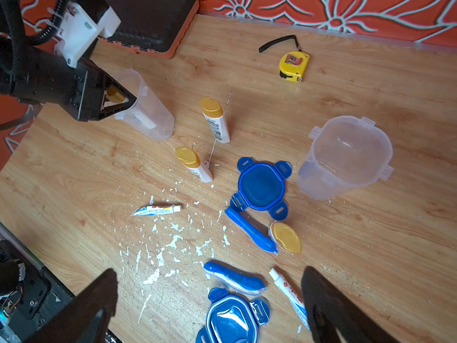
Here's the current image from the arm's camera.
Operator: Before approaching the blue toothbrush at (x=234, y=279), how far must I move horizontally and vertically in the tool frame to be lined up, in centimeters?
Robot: The gripper should go 4 cm to the right and 21 cm down.
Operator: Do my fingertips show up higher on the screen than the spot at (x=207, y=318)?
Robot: Yes.
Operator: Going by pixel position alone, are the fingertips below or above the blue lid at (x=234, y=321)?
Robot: The fingertips appear above the blue lid at (x=234, y=321) in the image.
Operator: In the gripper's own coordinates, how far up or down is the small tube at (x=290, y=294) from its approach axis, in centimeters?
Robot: For the arm to point straight at the small tube at (x=290, y=294), its up/down shift in the tool frame is 21 cm down.
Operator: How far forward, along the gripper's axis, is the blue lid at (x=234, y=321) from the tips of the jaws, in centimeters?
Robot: Estimated 12 cm.
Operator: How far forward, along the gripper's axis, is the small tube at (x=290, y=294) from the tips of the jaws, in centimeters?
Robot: Estimated 12 cm.
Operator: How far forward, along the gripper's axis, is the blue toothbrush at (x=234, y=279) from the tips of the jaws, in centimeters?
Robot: Estimated 15 cm.
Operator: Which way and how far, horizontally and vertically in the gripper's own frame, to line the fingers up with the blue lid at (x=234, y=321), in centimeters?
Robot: To line the gripper up with the blue lid at (x=234, y=321) in its own frame, it should move 4 cm to the right and 26 cm down.
